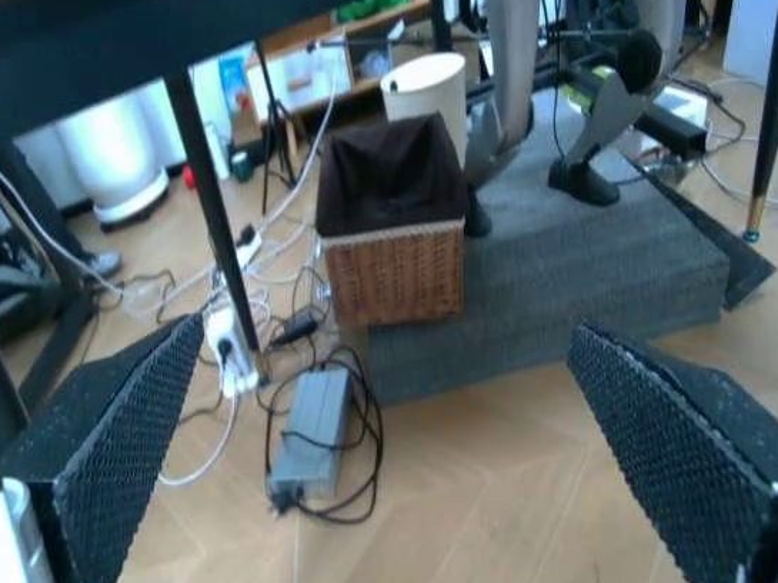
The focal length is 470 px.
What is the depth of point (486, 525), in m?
0.871
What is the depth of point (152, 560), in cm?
101.9
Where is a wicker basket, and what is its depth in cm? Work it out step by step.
Pixel: (389, 239)
Opposite edges: (329, 283), (463, 268)
Span in the image = √((463 - 329)² + (283 - 268)²) = 135 px
Actual span ≈ 30.3 cm
Distance from the camera = focal length × actual span / span in the image = 470 × 30.3 / 135 = 105.5 cm
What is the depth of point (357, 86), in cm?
220.0
